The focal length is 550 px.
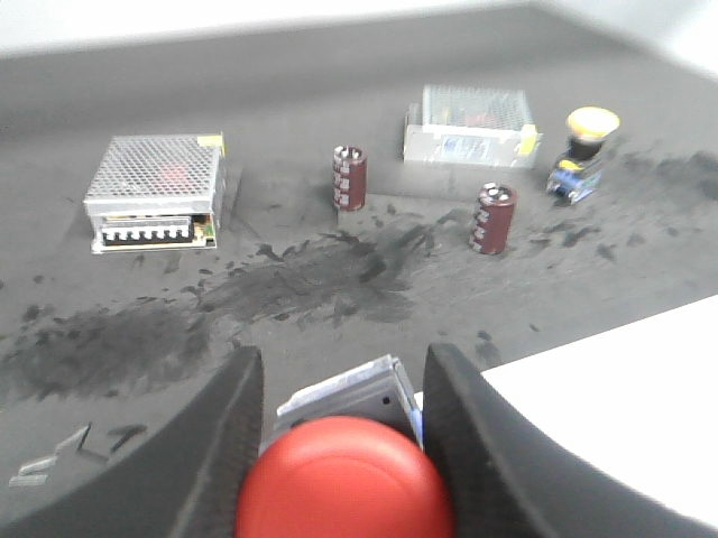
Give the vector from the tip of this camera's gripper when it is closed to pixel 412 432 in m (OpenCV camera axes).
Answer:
(0.016, 0.018, 0.022)

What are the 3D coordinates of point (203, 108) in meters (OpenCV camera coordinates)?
(-0.173, -0.164, 0.671)

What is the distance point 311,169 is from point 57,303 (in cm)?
26.1

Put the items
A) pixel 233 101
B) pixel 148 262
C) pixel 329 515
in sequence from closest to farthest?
pixel 329 515
pixel 148 262
pixel 233 101

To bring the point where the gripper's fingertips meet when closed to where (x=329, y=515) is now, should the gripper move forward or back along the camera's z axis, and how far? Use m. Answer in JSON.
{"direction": "back", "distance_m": 0.031}

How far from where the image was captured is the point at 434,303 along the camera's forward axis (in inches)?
16.10

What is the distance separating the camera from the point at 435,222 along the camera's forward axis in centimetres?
49.0

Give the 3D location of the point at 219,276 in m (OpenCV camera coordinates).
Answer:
(-0.099, 0.025, 0.428)

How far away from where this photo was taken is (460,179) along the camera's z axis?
1.796ft

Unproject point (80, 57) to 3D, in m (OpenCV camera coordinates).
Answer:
(-0.379, -0.265, 0.794)

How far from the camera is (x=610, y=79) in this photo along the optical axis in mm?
767

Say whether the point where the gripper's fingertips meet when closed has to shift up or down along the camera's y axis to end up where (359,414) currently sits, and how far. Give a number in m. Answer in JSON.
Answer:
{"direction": "down", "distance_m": 0.020}

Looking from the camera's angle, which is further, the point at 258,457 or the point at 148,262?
the point at 148,262

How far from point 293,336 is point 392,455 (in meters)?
0.29

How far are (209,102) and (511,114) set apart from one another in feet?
1.18

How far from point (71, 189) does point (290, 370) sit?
12.02 inches

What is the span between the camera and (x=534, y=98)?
2.339 feet

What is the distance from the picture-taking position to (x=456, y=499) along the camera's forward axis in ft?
0.32

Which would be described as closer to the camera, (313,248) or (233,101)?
(313,248)

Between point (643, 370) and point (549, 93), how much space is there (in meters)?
0.48

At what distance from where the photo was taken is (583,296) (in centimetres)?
41.7

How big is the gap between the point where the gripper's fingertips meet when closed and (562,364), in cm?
25.2

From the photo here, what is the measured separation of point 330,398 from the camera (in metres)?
0.18

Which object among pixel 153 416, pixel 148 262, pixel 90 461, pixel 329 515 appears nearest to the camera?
pixel 329 515

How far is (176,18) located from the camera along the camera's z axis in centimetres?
85.3

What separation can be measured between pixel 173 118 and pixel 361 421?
61.2 centimetres
